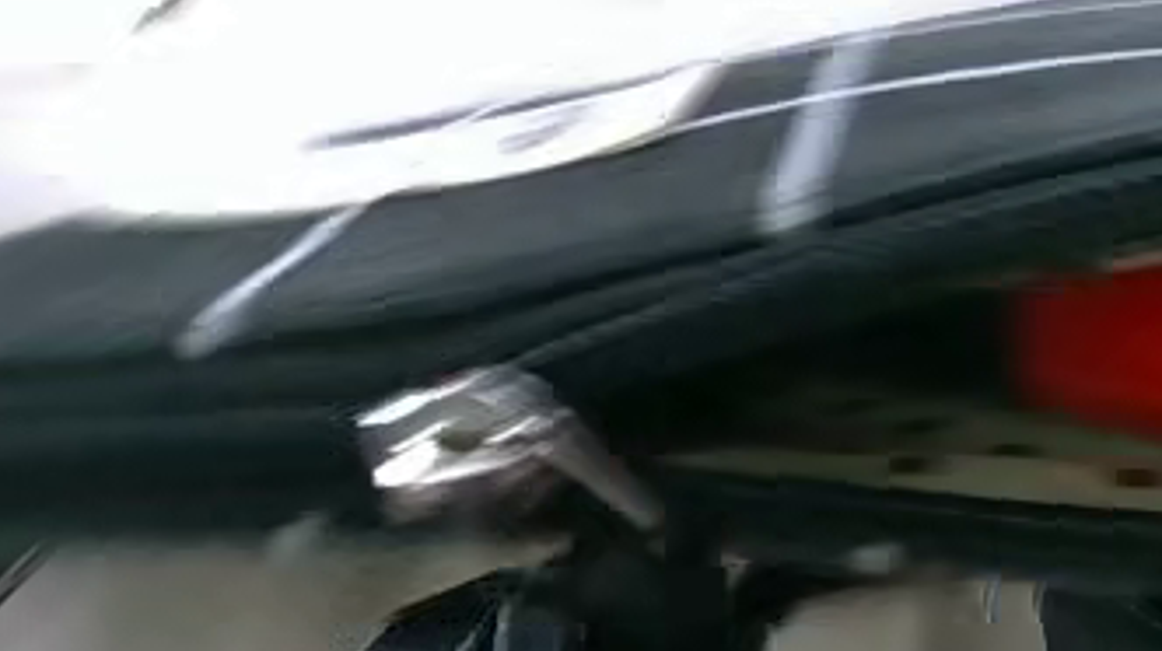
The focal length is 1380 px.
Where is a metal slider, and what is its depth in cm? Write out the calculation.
Location: (467, 446)
Opposite edges: (361, 439), (609, 453)
Size in pixels = √((609 - 361)² + (453 - 439)²) = 248 px
Physical size ≈ 1.5 cm
Distance = focal length × physical size / size in pixels = 1380 × 1.5 / 248 = 8.3 cm
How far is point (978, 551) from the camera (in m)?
0.07
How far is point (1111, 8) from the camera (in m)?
0.09
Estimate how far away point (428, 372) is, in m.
0.08
